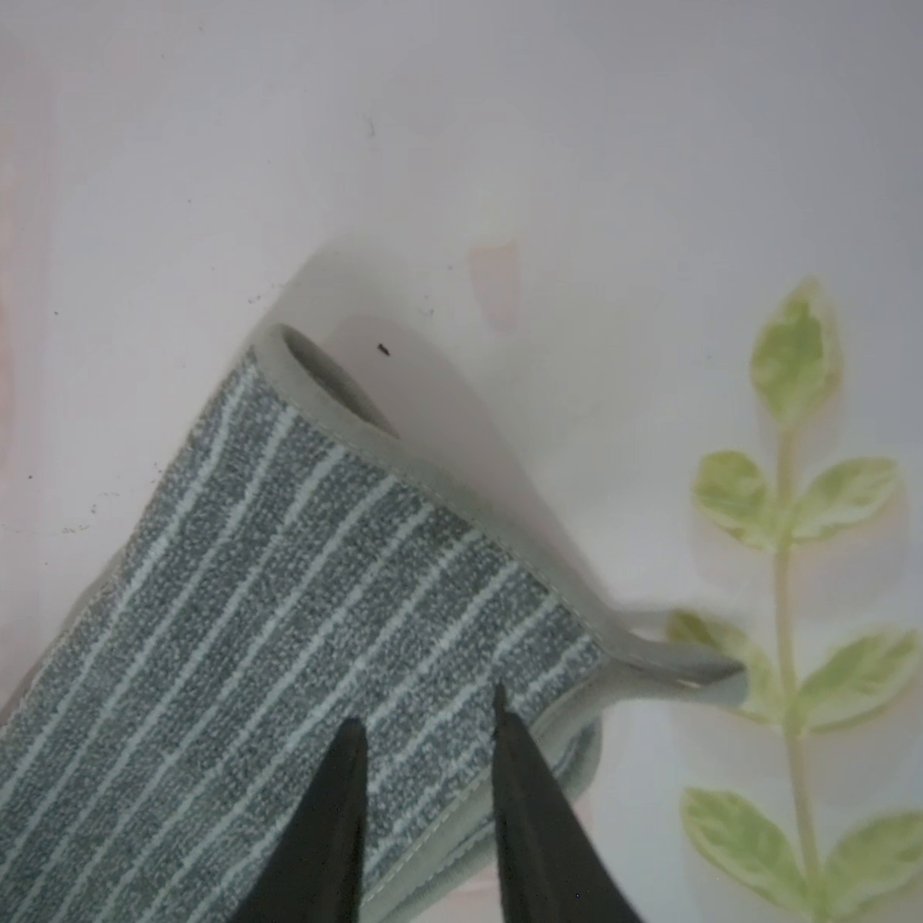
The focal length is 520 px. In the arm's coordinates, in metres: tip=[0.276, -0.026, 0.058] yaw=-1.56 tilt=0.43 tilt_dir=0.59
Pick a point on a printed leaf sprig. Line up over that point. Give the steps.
Printed leaf sprig: at (850, 690)
Spot straight below the gripper: (466, 648)
Offset right in the image: about 0.090 m
Offset up in the image: about -0.003 m
Image right, in the arm's axes = (cos(yaw), sin(yaw)) = (cos(-1.56), sin(-1.56)) = (0.011, -1.000)
Image up, in the arm's axes = (-sin(yaw), cos(yaw)) = (1.000, 0.011)
Move = offset right * image right + offset up * image up = 0.090 * (0.011, -1.000) + (-0.003) * (1.000, 0.011) = (-0.002, -0.090) m
New position = tip + move = (0.276, -0.026) + (-0.002, -0.090) = (0.274, -0.116) m
Distance to move = sqrt((-0.002)^2 + (-0.090)^2) = 0.090 m
Lined up to begin with (within 0.02 m)? 0.090 >= 0.02, so no
